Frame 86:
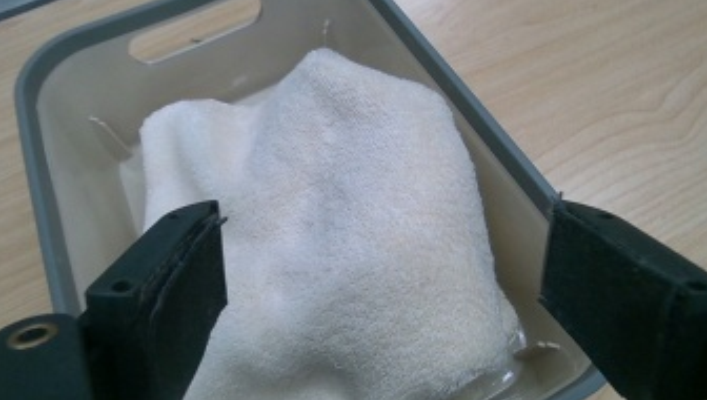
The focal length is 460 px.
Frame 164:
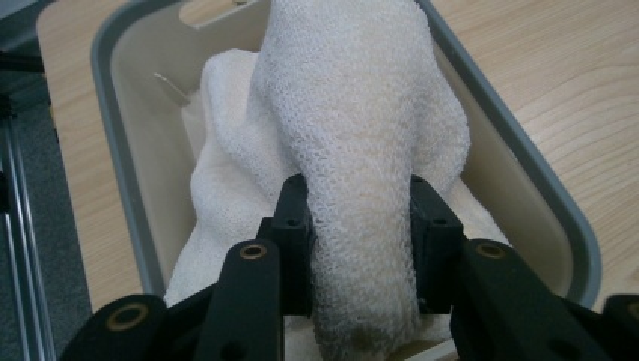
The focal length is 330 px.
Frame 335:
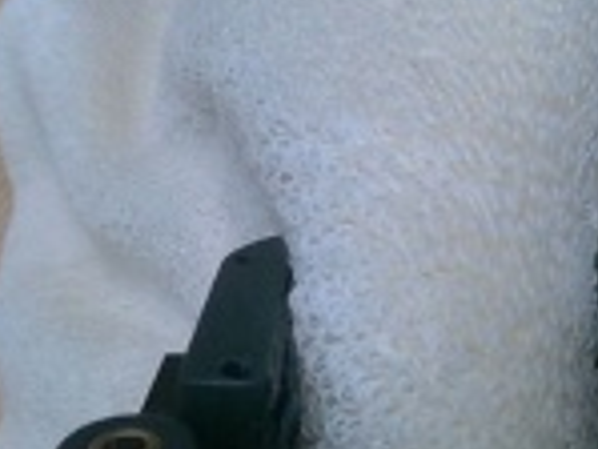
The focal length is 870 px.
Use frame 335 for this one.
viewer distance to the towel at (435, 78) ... 10 cm
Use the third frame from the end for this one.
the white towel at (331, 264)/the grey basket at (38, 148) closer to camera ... the white towel
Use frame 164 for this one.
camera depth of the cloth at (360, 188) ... 9 cm
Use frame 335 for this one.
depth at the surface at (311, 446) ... 9 cm
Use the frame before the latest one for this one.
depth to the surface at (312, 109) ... 9 cm
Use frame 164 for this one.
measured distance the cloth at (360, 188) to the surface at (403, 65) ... 4 cm
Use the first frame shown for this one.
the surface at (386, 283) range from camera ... 13 cm
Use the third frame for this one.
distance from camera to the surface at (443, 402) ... 8 cm
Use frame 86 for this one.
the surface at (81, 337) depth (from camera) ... 6 cm
